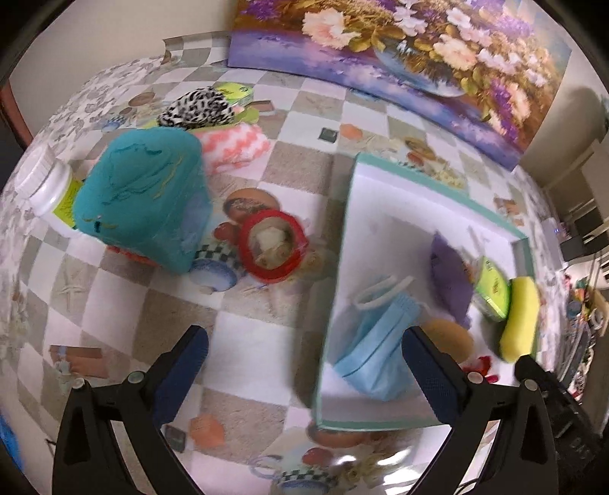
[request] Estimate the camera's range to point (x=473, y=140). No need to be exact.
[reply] About 0.31 m
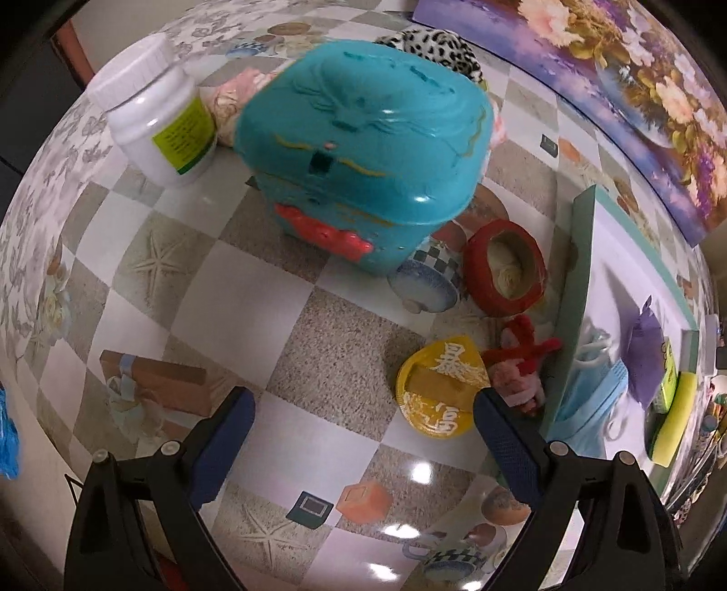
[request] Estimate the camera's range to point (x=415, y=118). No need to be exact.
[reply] About 0.07 m
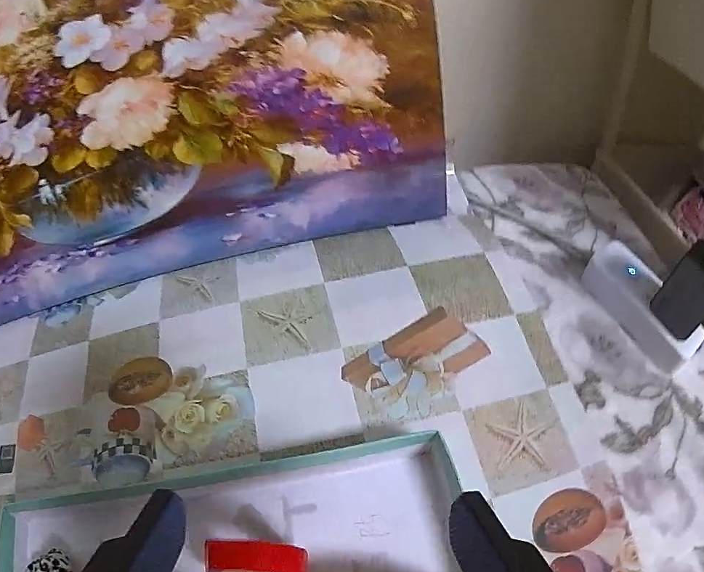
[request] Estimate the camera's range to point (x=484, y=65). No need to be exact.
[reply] About 0.40 m
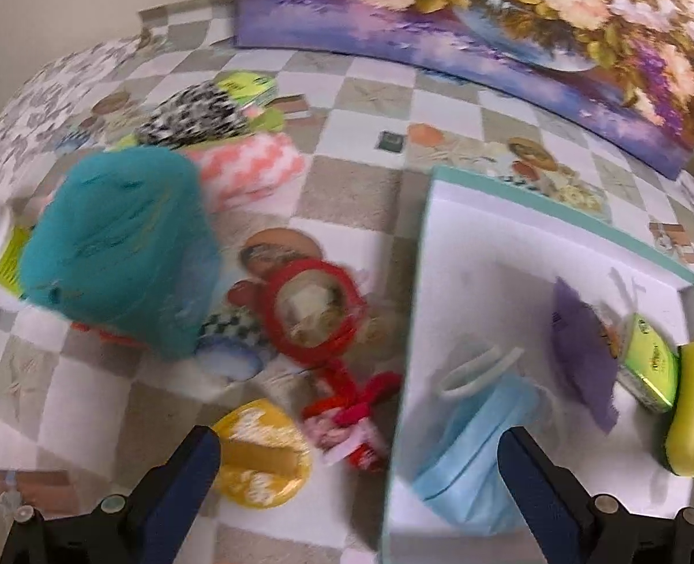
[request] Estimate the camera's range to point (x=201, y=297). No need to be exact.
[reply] About 0.17 m
